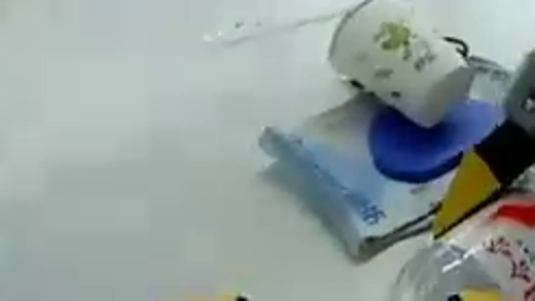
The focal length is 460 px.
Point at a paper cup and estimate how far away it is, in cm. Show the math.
Pixel: (398, 59)
Edges: (346, 10), (452, 111)
Size in the image = √((452 − 346)² + (111 − 10)²) = 146 px
Actual size ≈ 9.9 cm
Depth = focal length × actual size / size in the image = 460 × 9.9 / 146 = 31.2 cm
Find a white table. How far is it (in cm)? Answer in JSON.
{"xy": [70, 158], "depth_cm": 30.8}
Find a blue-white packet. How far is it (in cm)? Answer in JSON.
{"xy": [343, 184], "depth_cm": 27.3}
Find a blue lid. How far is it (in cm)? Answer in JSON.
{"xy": [431, 147], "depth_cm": 29.6}
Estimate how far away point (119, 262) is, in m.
0.23
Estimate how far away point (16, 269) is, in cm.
21.4
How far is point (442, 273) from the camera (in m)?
0.16
